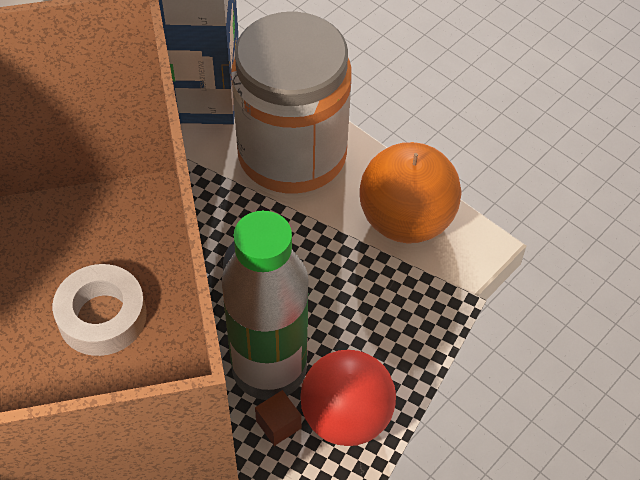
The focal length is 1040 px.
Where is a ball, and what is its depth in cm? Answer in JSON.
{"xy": [348, 397], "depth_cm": 59.4}
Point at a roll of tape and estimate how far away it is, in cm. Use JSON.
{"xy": [91, 288], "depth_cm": 67.6}
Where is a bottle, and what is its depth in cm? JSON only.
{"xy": [266, 307], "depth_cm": 56.0}
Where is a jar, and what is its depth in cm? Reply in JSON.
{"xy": [291, 101], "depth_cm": 65.8}
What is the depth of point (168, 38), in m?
0.701
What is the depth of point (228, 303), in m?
0.572
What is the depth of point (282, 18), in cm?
68.6
